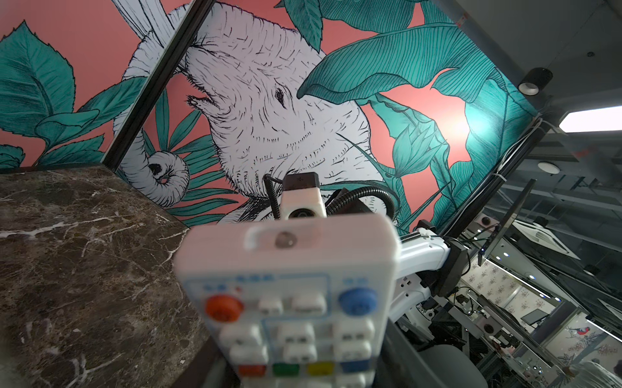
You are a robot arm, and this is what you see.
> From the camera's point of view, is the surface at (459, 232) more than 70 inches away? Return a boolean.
false
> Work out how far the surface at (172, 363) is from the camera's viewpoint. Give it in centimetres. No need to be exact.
Depth: 36 centimetres.
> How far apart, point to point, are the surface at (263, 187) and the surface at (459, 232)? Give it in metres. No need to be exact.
It's about 0.67 metres.
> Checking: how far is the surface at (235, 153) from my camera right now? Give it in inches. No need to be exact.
It's roughly 28 inches from the lens.
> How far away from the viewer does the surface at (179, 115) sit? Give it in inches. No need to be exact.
27 inches, roughly.
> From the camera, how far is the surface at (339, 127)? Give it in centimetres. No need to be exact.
Maybe 69 centimetres.
